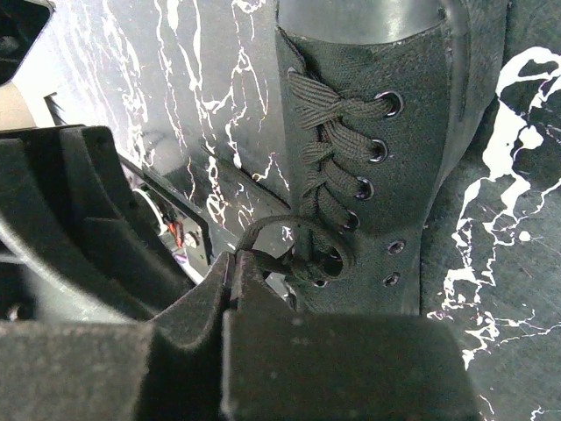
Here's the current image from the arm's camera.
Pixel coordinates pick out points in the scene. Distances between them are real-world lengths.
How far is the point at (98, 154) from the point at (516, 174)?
Approx. 17.1 centimeters

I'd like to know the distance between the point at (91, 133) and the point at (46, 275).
Approx. 6.7 centimeters

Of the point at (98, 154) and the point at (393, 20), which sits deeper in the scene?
The point at (98, 154)

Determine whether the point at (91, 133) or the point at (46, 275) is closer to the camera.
The point at (46, 275)

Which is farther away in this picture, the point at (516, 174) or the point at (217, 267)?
The point at (516, 174)

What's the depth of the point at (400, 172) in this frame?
Approx. 13.8 centimeters

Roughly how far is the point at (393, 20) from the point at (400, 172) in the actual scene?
Approx. 5.0 centimeters

